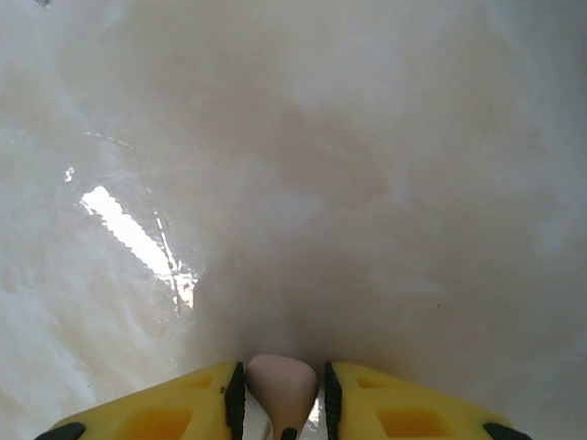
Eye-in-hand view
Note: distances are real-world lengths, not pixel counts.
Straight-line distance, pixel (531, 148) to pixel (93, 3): 9.4 cm.
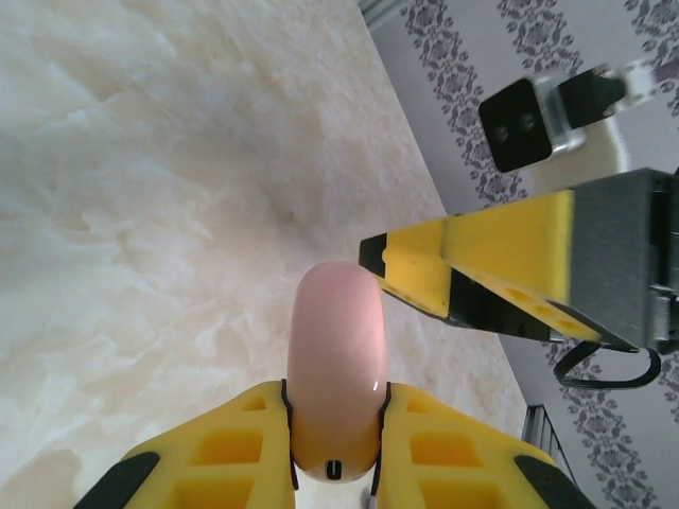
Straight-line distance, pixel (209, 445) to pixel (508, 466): 4.8 cm.
